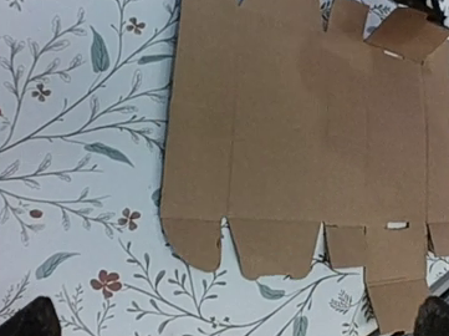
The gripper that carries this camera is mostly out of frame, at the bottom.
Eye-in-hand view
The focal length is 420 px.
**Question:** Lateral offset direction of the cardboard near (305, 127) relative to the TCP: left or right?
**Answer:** Right.

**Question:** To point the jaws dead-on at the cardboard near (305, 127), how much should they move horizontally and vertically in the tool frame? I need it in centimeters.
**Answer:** 5.7 cm right; 7.6 cm down.

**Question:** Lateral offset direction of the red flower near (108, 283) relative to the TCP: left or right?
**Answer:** Left.

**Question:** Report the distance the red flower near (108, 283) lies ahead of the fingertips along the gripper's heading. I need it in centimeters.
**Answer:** 12.0 cm.

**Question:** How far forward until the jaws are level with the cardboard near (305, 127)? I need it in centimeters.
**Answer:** 25.4 cm.

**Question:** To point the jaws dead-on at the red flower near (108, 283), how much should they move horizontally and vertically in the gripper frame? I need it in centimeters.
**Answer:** 8.4 cm left; 12.2 cm down.

